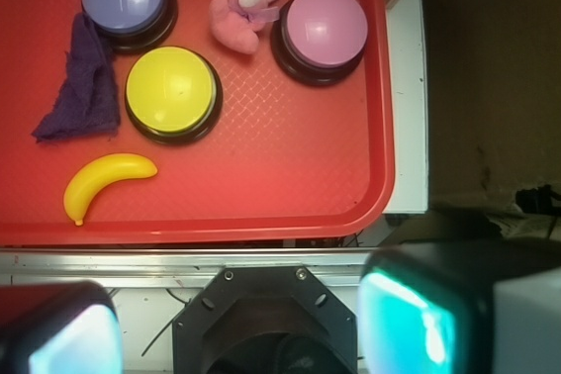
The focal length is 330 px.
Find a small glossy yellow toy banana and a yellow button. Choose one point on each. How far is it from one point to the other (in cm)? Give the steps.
Small glossy yellow toy banana: pixel (106, 182), depth ≈ 28.0 cm
Yellow button: pixel (172, 94), depth ≈ 26.4 cm
Gap in the image plane ≈ 9.4 cm
Depth gap = 28.0 - 26.4 = 1.6 cm
Distance = √(gap in the image plane² + depth gap²) = √(9.4² + 1.6²) = 9.5 cm
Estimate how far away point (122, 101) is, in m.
0.296
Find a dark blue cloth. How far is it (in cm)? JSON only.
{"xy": [79, 86], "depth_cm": 26.9}
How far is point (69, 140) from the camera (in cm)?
29.5
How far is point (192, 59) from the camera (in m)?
0.267
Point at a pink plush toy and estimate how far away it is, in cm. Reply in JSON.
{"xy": [243, 13], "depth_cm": 28.0}
